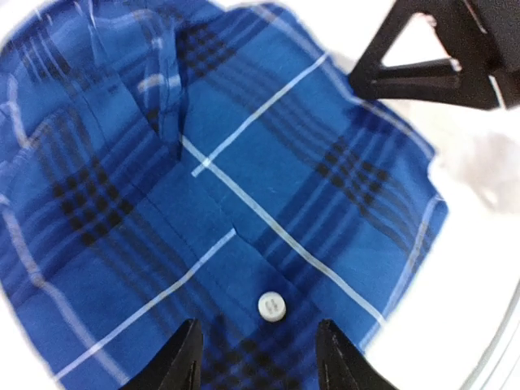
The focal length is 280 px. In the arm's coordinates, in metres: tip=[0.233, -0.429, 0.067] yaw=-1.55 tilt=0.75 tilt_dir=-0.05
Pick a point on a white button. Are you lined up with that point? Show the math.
White button: pixel (271, 304)
Going straight down, the gripper lands at: (254, 320)
Error right in the image ≈ 0.008 m
Error up in the image ≈ 0.009 m
Image right, in the arm's axes = (cos(yaw), sin(yaw)) = (cos(-1.55), sin(-1.55)) = (0.021, -1.000)
Image up, in the arm's axes = (-sin(yaw), cos(yaw)) = (1.000, 0.021)
Move = error right · image right + error up · image up = 0.008 · (0.021, -1.000) + 0.009 · (1.000, 0.021) = (0.009, -0.008) m
Goal = tip + move = (0.233, -0.429) + (0.009, -0.008) = (0.242, -0.437) m
Length of the move = √(0.009² + (-0.008)²) = 0.012 m
Lined up (within 0.02 m)? 0.012 < 0.02, so yes
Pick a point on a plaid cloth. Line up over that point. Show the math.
Plaid cloth: pixel (196, 166)
Going straight down, the gripper lands at: (254, 320)
Error right in the image ≈ -0.032 m
Error up in the image ≈ 0.080 m
Image right, in the arm's axes = (cos(yaw), sin(yaw)) = (cos(-1.55), sin(-1.55)) = (0.021, -1.000)
Image up, in the arm's axes = (-sin(yaw), cos(yaw)) = (1.000, 0.021)
Move = error right · image right + error up · image up = -0.032 · (0.021, -1.000) + 0.080 · (1.000, 0.021) = (0.079, 0.034) m
Goal = tip + move = (0.233, -0.429) + (0.079, 0.034) = (0.312, -0.395) m
Length of the move = √(0.079² + 0.034²) = 0.086 m
Lined up to begin with (within 0.02 m)? 0.086 ≥ 0.02, so no
